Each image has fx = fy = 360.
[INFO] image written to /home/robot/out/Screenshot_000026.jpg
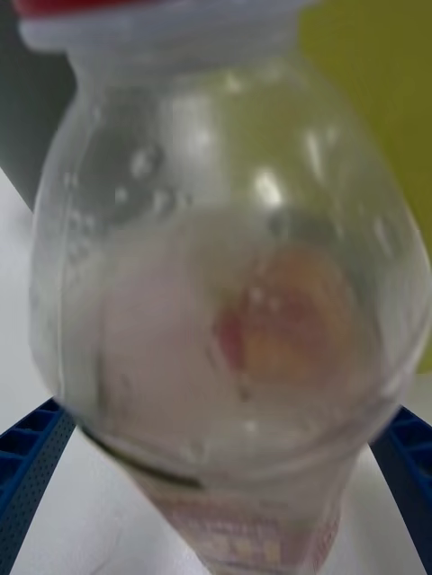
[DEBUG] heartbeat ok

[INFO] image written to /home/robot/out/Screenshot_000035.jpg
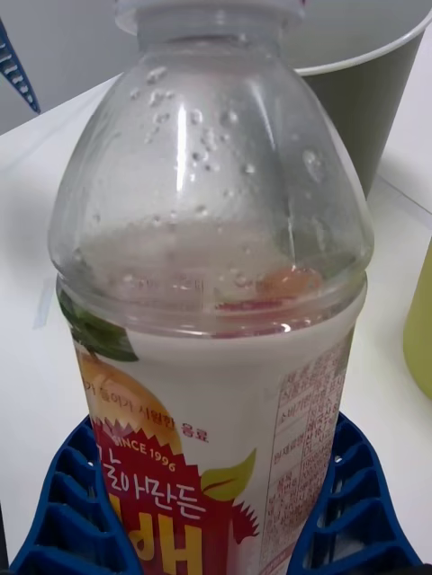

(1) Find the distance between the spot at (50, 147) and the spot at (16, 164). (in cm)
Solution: 7.3 cm
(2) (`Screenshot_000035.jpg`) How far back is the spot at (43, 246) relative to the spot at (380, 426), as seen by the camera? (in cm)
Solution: 20.8 cm
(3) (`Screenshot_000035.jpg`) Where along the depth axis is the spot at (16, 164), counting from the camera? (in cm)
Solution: 68.0 cm
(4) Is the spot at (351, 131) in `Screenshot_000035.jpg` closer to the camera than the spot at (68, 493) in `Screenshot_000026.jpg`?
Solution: no
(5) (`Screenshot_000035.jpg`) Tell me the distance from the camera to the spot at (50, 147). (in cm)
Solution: 69.8 cm
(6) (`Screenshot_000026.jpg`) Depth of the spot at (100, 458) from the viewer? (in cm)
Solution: 19.1 cm
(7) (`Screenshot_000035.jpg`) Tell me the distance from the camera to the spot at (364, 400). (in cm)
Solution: 35.1 cm
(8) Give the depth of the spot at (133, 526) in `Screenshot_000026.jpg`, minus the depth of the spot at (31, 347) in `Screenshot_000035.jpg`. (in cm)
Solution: -28.1 cm
